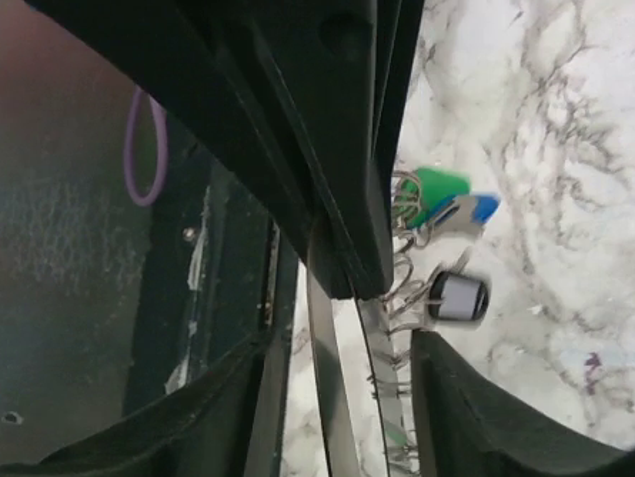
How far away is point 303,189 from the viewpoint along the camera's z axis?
4.66 inches

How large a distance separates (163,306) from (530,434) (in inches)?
17.31

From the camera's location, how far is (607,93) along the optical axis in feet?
1.186

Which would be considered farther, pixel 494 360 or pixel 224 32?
pixel 494 360

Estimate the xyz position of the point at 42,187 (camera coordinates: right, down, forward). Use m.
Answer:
(-0.286, -0.052, 0.611)

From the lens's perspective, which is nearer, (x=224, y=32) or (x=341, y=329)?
(x=224, y=32)

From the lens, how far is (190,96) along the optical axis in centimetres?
9.6

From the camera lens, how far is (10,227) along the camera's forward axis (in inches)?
24.24

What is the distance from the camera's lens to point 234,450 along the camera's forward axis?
4.43 inches

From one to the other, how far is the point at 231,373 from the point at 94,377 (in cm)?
43.3

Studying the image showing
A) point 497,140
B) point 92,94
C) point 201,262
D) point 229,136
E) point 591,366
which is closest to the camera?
point 229,136

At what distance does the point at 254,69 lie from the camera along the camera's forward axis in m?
0.099

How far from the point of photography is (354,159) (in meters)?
0.107

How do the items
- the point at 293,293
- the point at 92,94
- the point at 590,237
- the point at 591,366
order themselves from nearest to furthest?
the point at 591,366 → the point at 590,237 → the point at 293,293 → the point at 92,94

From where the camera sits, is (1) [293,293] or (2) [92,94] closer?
(1) [293,293]

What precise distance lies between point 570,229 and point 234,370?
0.294 m

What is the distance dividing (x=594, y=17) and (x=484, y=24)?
7.8cm

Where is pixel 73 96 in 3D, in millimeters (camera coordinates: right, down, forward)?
(-260, -151, 630)

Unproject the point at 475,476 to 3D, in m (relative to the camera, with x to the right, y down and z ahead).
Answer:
(0.023, 0.034, 0.077)

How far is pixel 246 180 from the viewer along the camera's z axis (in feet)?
0.372

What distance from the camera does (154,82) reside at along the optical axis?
0.094 m

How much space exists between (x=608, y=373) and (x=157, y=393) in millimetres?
339

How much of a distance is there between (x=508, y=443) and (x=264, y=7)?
0.224 ft
